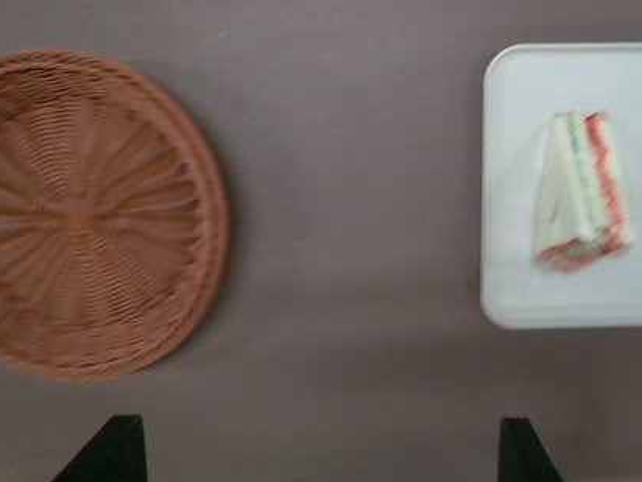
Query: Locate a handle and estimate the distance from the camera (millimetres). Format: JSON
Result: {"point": null, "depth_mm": null}
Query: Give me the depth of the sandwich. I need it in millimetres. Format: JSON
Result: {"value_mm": 502}
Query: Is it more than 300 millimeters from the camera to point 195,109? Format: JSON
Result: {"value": true}
